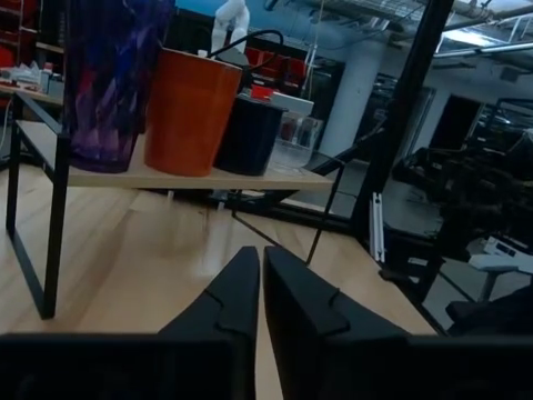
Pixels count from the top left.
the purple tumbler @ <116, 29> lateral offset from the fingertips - 10cm left.
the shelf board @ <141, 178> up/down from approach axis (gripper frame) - 4cm down.
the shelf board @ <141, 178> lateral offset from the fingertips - 10cm left.
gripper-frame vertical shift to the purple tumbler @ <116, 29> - 9cm up.
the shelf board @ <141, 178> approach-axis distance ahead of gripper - 23cm.
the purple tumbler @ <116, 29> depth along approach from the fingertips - 21cm.
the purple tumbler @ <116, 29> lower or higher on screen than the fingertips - Higher.
